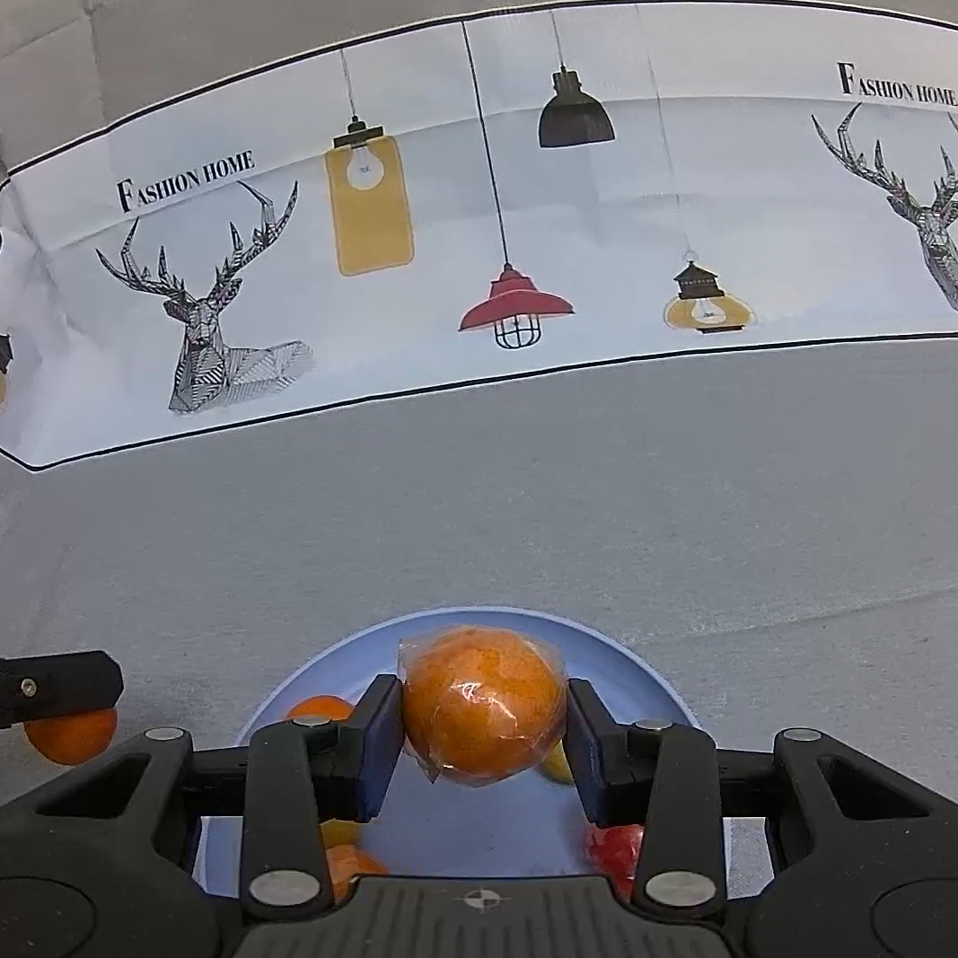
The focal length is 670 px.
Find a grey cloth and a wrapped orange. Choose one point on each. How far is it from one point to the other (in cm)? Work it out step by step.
Grey cloth: at (760, 519), depth ≈ 32.4 cm
Wrapped orange: at (485, 714), depth ≈ 11.8 cm
Difference in the image plane ≈ 14.7 cm
Depth difference = 32.4 − 11.8 = 20.6 cm
Straight-line distance = √(difference in the image plane² + depth difference²) = √(14.7² + 20.6²) = 25.3 cm
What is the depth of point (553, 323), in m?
0.455
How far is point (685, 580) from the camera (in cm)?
30.9
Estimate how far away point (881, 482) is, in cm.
32.4
